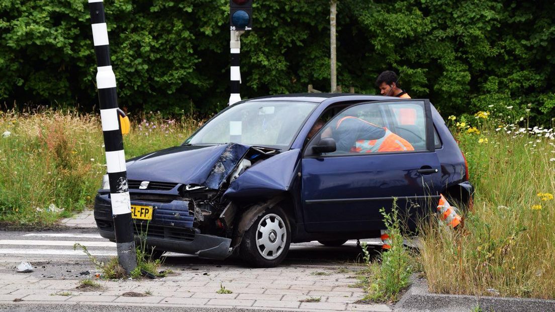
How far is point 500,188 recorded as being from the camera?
65.4 feet

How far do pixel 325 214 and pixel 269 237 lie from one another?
0.66m

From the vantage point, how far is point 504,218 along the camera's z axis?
1264cm

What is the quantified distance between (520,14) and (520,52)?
5.46ft

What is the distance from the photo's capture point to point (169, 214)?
14.8m

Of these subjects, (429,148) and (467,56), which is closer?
(429,148)

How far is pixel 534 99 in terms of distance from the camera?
210 feet

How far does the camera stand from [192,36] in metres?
63.5

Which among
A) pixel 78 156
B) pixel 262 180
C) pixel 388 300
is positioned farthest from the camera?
pixel 78 156

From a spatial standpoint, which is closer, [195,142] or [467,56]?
[195,142]

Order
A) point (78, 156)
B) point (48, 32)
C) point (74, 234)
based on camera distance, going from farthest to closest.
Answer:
point (48, 32)
point (78, 156)
point (74, 234)

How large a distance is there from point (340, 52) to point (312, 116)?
52.8 metres

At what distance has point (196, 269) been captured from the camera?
15117 mm

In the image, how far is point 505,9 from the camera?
66.4m

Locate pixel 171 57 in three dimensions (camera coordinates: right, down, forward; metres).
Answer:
(-4.00, -3.73, 63.53)

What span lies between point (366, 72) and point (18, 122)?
125 feet

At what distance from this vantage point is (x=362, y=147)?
646 inches

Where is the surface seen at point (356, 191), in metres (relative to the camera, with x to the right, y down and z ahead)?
(0.75, 0.33, 15.87)

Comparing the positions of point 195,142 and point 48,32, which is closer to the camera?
point 195,142

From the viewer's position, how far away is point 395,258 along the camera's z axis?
12094mm

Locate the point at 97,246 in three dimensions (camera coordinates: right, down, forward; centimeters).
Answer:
(-200, 101, 1870)

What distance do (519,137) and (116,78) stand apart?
36134 millimetres

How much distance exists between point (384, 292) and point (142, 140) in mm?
21960
